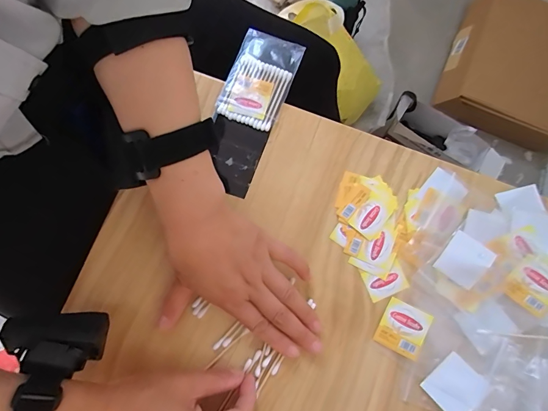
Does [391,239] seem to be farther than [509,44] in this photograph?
No

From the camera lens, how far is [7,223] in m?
0.353

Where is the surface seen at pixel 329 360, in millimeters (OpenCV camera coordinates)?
(50, 140, 337)

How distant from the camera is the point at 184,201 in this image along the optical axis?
266 mm

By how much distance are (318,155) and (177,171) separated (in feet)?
0.539

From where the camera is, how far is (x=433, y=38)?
44.38 inches

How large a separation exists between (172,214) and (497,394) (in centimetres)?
31.2

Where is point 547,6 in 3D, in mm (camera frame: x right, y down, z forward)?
(762, -556, 1011)

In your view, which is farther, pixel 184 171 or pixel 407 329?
pixel 407 329

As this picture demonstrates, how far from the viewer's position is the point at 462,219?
35.9 centimetres

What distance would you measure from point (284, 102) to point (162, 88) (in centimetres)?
17.0

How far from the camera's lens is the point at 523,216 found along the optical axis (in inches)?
13.97

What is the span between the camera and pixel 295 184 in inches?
14.17

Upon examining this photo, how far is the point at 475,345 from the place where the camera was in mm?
339

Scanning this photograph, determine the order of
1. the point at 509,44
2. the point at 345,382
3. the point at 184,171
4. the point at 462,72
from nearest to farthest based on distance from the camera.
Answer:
the point at 184,171 < the point at 345,382 < the point at 509,44 < the point at 462,72

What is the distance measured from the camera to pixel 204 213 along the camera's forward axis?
0.276m

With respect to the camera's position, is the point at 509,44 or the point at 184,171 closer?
the point at 184,171

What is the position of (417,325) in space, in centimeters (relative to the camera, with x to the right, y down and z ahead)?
(12.9, 10.9, 33.7)

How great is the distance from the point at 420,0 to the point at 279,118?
41.76 inches

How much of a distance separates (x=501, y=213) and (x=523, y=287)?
0.228 feet

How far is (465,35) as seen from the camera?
3.368 feet

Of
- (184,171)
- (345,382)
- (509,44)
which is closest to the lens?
(184,171)

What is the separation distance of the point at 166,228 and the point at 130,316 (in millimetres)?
117
